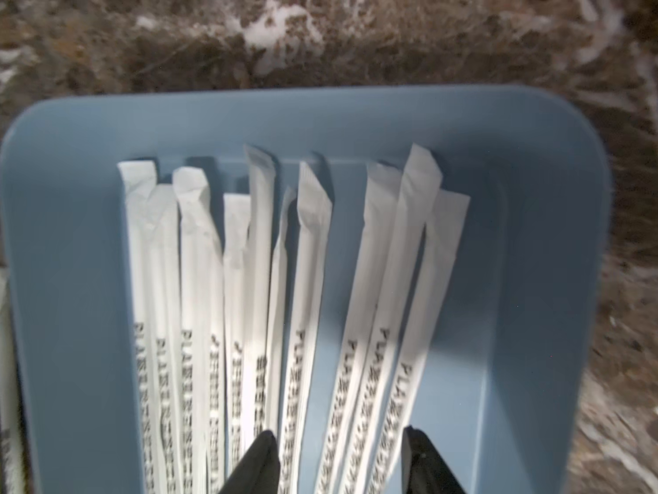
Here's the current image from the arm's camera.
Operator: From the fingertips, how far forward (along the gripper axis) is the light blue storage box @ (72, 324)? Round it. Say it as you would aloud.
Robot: Three centimetres
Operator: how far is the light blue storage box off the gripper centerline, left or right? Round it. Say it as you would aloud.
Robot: Eleven centimetres to the left
